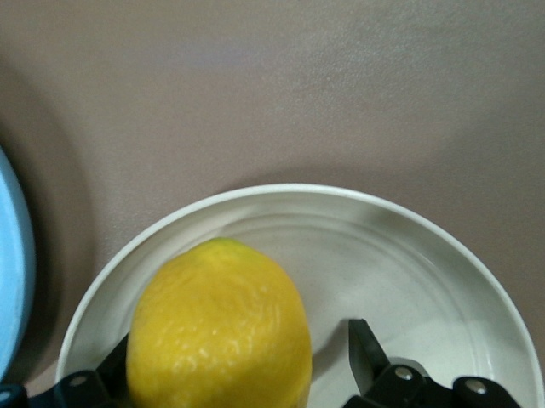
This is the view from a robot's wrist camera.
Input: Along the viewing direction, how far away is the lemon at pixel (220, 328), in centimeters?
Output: approximately 9.5cm
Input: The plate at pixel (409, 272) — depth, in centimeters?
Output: approximately 13.3cm
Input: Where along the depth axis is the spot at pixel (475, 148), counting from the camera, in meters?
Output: approximately 0.138m
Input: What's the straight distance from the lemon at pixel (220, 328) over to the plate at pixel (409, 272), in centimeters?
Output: approximately 8.1cm
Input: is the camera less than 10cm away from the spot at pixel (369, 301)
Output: no
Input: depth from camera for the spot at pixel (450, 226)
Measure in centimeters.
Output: approximately 14.1cm
